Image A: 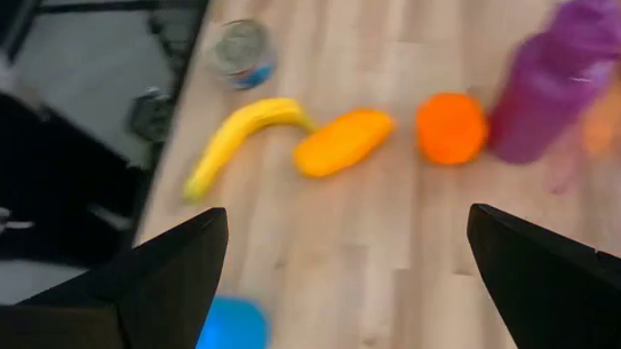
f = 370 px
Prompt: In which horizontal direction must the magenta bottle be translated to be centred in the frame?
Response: left

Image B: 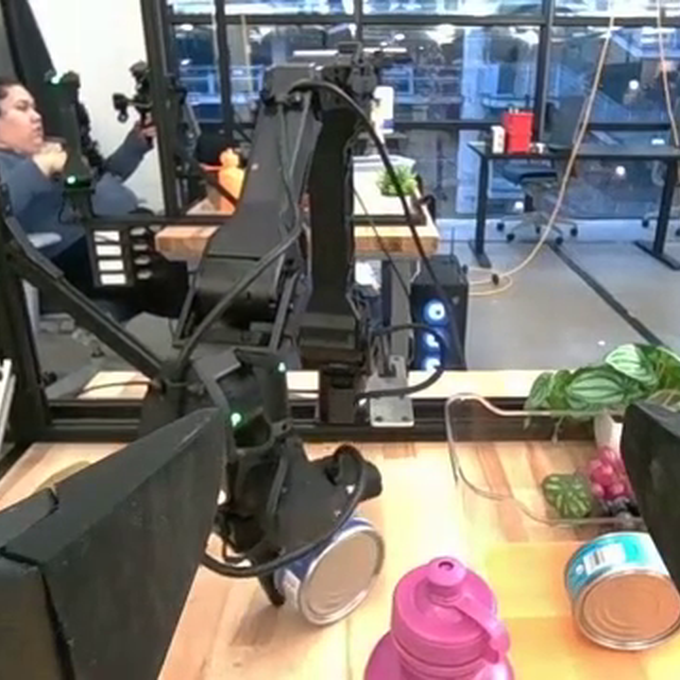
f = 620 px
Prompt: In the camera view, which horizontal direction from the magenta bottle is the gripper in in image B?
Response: left

